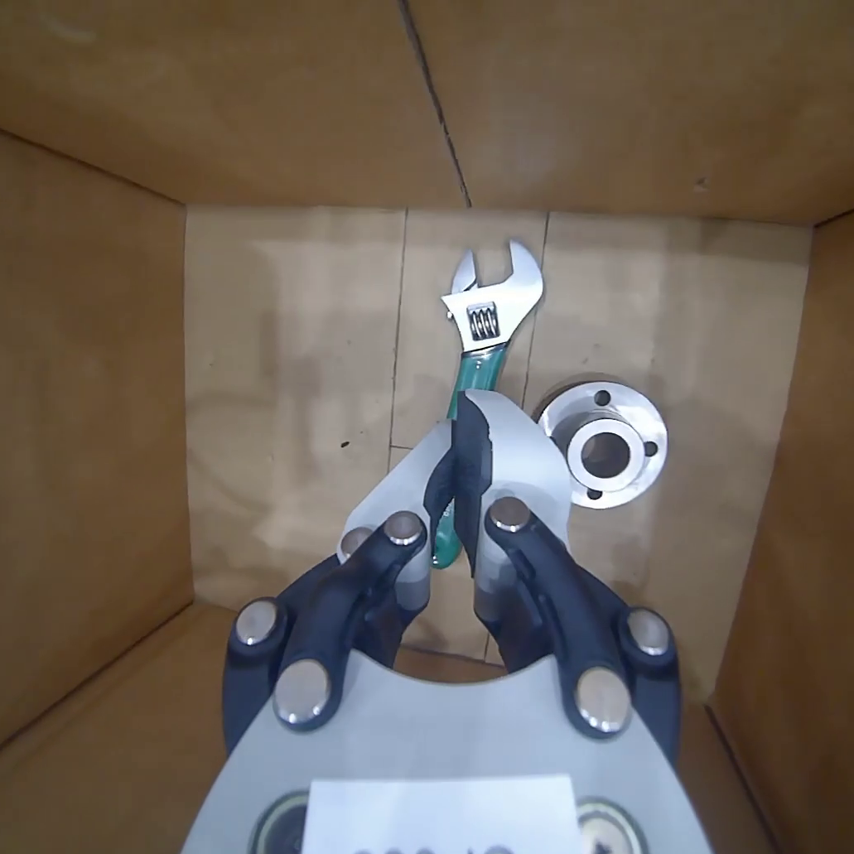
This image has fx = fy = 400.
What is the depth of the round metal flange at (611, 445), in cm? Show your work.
Real size ≈ 5.7 cm
Edges: (584, 382), (634, 498)
Apparent size = √((634 − 584)² + (498 − 382)²) = 126 px
Depth = focal length × real size ÷ apparent size = 400 × 5.7 ÷ 126 = 18.1 cm
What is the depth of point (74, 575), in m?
0.160
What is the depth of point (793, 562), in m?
0.152
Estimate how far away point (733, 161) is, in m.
0.116
